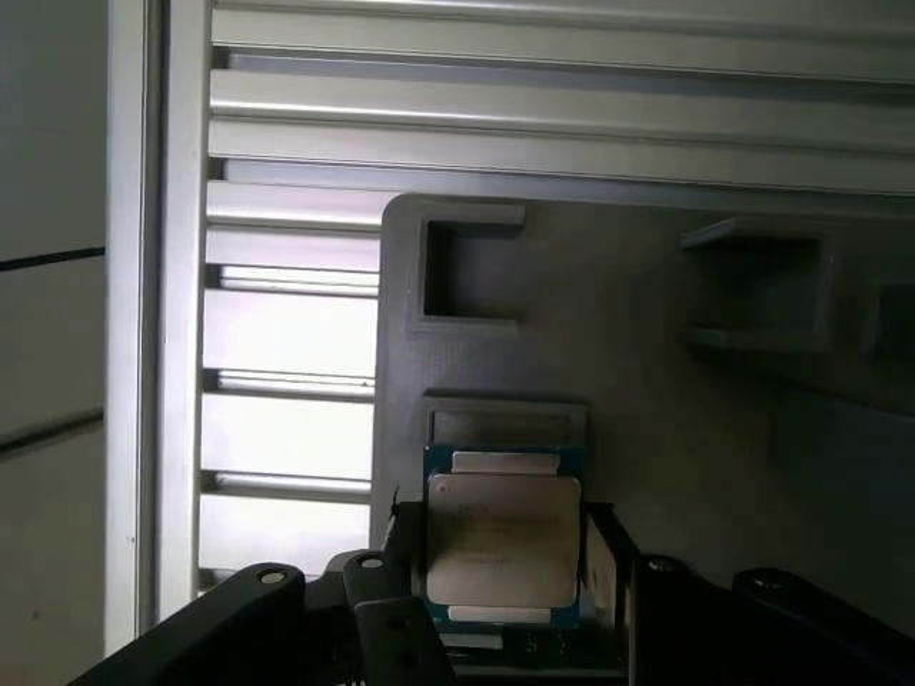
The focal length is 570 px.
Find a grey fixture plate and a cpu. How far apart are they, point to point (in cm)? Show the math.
Grey fixture plate: pixel (644, 372), depth ≈ 20.5 cm
Cpu: pixel (503, 536), depth ≈ 15.6 cm
Difference across the image ≈ 7.0 cm
Depth difference = 20.5 - 15.6 = 4.9 cm
Straight-line distance = √(difference across the image² + depth difference²) = √(7.0² + 4.9²) = 8.5 cm
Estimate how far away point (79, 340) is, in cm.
105.2
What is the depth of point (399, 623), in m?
0.09
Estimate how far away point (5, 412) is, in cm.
106.0
